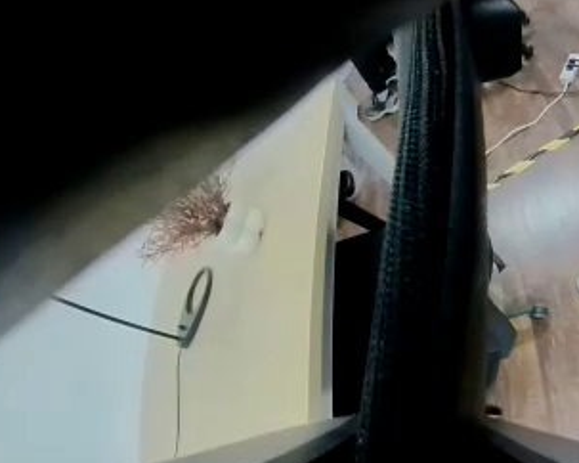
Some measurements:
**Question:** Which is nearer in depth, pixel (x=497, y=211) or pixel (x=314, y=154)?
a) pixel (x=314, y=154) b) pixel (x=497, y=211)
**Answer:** a) pixel (x=314, y=154)

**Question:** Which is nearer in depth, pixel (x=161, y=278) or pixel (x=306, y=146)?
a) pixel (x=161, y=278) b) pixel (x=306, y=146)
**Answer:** b) pixel (x=306, y=146)

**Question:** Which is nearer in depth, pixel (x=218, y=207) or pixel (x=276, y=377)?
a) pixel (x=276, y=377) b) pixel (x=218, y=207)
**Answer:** a) pixel (x=276, y=377)

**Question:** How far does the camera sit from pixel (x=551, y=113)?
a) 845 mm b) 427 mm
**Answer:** a) 845 mm

